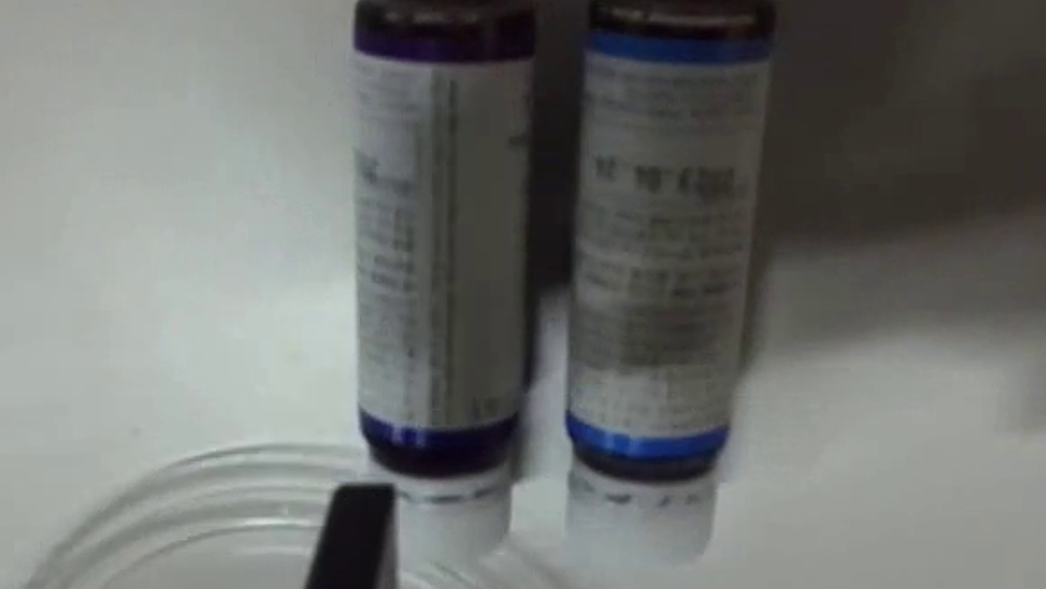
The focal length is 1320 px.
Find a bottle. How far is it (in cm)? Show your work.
Location: (676, 51)
Endpoints: (574, 264), (746, 281)
Span in the image = √((746 - 574)² + (281 - 264)²) = 173 px
Physical span ≈ 2.3 cm
Depth = focal length × physical span / span in the image = 1320 × 2.3 / 173 = 17.5 cm
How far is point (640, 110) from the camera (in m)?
0.166
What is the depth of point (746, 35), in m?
0.163
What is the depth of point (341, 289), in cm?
20.3
